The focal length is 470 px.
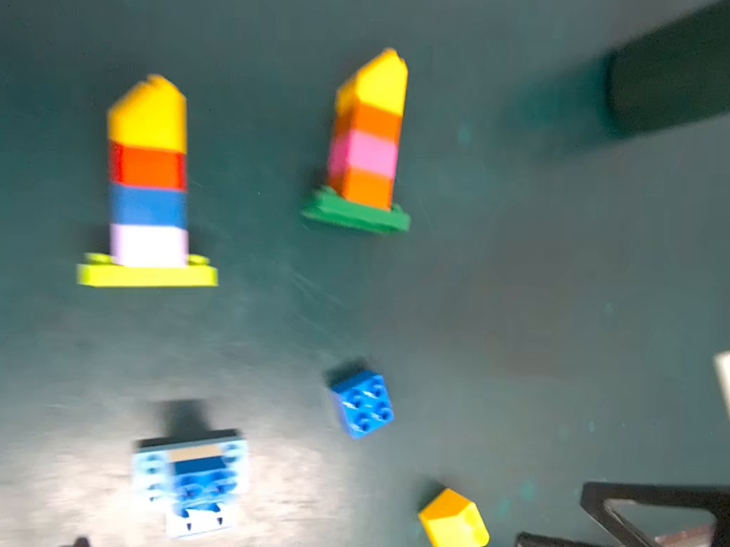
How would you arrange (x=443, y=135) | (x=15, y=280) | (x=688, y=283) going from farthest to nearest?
(x=688, y=283) > (x=443, y=135) > (x=15, y=280)

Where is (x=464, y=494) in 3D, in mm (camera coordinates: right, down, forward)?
(77, 164, 370)

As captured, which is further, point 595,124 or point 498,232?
point 595,124

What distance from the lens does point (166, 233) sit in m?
0.243

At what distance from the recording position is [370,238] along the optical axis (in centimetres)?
33.4

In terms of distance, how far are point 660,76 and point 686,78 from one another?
1.9cm

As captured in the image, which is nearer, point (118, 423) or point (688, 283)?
point (118, 423)

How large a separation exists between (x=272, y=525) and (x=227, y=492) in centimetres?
6.4

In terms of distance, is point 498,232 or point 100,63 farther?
point 498,232

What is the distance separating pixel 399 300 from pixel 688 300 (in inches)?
13.17

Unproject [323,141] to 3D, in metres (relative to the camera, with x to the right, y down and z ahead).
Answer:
(-0.030, -0.081, 0.319)

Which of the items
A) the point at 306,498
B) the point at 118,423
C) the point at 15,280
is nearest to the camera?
the point at 15,280

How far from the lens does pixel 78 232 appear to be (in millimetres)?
249

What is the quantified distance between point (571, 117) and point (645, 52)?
64 millimetres

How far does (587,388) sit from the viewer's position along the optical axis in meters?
0.435

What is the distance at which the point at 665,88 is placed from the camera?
39.7 cm

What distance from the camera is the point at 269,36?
30.4cm

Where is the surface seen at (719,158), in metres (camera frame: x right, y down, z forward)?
(0.354, -0.106, 0.526)

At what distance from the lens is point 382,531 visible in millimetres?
335

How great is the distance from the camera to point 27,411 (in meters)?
0.234

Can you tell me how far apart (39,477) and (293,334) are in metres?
0.163

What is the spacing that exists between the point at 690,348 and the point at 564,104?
27.0 cm

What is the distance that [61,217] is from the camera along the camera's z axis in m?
0.245
